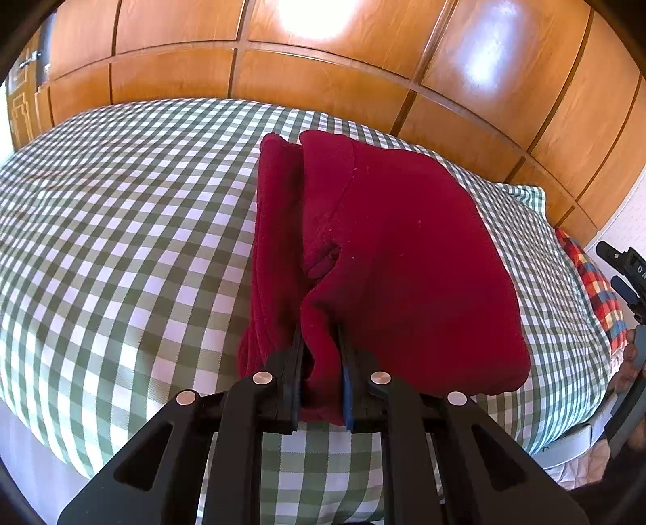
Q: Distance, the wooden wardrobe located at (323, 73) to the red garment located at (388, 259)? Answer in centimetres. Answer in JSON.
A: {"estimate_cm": 48.3}
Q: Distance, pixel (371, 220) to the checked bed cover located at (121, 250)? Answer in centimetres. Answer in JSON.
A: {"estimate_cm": 22.0}
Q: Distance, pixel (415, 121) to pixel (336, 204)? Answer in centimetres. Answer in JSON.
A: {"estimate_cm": 48.5}
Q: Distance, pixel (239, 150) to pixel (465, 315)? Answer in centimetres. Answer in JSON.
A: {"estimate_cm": 33.6}
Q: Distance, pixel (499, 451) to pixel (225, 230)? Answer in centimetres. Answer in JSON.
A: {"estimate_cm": 24.2}
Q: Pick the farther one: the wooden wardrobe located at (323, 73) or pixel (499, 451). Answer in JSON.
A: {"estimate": "wooden wardrobe located at (323, 73)"}
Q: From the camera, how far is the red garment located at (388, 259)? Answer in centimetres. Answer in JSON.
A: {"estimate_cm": 12.0}
